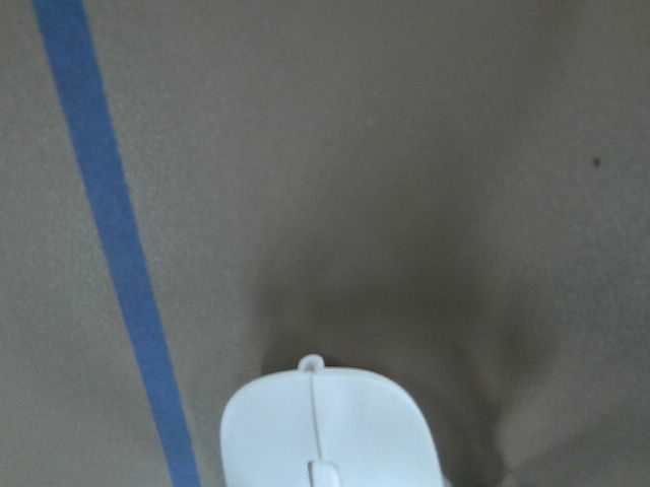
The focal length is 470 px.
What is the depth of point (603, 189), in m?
0.097
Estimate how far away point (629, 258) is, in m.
0.104
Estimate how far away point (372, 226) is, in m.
0.107
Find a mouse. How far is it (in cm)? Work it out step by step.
Location: (329, 430)
Endpoints: (221, 421), (425, 421)
Span in the image = 425 - 221 = 204 px
True span ~ 5.3 cm
Distance from the camera = focal length * true span / span in the image = 470 * 5.3 / 204 = 12.2 cm
